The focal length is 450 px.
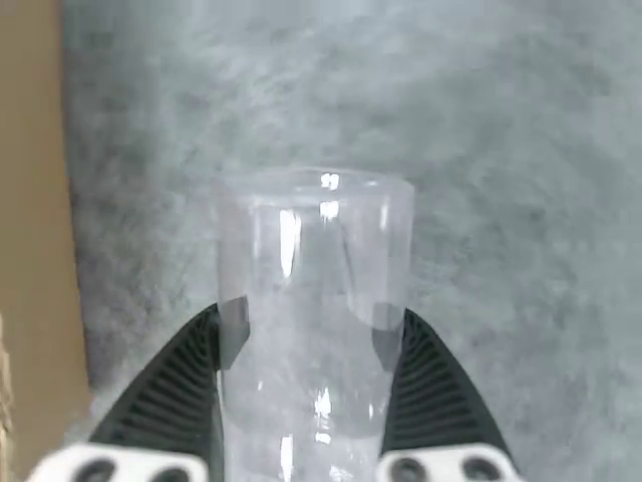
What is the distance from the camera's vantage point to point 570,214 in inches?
6.47

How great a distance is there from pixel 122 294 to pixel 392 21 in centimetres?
13.2

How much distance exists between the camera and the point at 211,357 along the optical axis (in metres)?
0.11

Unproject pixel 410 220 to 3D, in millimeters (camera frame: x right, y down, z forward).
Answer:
(29, -8, 160)

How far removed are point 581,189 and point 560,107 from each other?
0.03m

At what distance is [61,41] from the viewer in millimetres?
143

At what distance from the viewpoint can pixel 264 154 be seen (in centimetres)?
15.5

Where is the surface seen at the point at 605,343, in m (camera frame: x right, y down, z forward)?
(0.104, 0.038, 0.171)

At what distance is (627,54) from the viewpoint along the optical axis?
15.9 centimetres

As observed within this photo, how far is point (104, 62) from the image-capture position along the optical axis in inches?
5.83

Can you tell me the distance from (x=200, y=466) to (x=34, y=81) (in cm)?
11.2

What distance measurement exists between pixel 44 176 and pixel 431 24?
13.1cm

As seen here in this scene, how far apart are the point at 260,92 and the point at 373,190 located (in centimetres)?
5.0

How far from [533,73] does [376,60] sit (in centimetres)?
5.5

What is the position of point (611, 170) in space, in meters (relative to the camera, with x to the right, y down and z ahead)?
(0.101, -0.026, 0.163)

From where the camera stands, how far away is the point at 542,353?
0.17 meters

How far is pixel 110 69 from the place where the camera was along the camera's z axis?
14.9 centimetres

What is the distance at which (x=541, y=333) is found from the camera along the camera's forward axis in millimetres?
170
